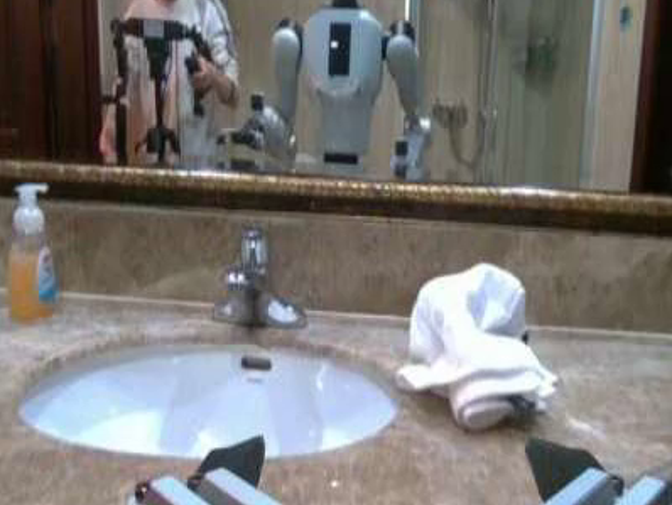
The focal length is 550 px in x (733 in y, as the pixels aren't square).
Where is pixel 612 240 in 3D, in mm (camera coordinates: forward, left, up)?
(881, -458, 15)

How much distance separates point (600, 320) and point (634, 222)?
0.133m

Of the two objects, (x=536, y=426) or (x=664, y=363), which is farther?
(x=664, y=363)

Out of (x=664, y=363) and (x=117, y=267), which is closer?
(x=664, y=363)

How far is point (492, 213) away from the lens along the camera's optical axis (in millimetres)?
895

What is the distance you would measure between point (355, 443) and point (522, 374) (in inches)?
7.40

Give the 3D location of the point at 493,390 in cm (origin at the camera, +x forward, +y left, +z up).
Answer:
(56.6, -16.7, -10.9)

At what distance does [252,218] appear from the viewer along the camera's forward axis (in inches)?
36.90

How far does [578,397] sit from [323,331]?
384 millimetres

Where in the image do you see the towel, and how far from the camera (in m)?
[473,348], 0.607 m

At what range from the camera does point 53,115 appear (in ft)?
7.397

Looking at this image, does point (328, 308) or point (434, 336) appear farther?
point (328, 308)

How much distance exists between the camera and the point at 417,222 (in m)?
0.909

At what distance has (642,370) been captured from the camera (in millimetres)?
747

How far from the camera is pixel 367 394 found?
696mm

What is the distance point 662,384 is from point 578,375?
0.369ft

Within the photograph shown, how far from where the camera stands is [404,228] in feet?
2.993

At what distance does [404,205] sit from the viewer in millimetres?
904
